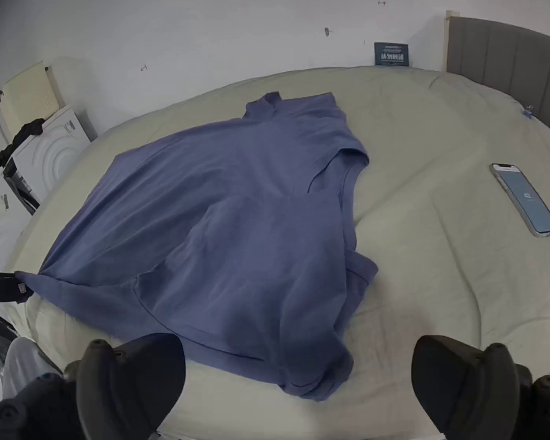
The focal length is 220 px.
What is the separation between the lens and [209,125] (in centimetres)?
46.4

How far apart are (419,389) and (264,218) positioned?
0.658 feet

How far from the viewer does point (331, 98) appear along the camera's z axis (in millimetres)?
433

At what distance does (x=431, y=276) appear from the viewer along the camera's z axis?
161 millimetres

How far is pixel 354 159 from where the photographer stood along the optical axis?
0.935 feet

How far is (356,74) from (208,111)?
529 mm

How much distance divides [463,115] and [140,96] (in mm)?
1503

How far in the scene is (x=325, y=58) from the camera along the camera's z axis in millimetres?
863

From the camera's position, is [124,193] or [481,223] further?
[124,193]

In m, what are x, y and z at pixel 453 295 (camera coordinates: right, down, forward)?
(0.153, 0.065, 0.142)

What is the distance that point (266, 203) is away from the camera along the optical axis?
0.253 metres

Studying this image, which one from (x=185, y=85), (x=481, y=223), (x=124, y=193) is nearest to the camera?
(x=481, y=223)

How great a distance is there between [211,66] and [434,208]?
1177mm

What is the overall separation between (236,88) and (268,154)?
64.3 cm

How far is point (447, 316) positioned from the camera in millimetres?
133

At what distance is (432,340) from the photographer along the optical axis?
0.074 meters

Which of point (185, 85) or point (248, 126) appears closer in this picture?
point (248, 126)

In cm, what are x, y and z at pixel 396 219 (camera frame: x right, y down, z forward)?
(12.8, -0.2, 21.1)

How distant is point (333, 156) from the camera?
29.0 centimetres

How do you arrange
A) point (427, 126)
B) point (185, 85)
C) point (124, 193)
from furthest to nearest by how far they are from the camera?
point (185, 85) → point (124, 193) → point (427, 126)

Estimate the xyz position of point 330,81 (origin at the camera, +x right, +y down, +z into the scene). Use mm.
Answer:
(164, -449, 611)

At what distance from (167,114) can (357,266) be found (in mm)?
936

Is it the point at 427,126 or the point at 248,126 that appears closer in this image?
the point at 427,126
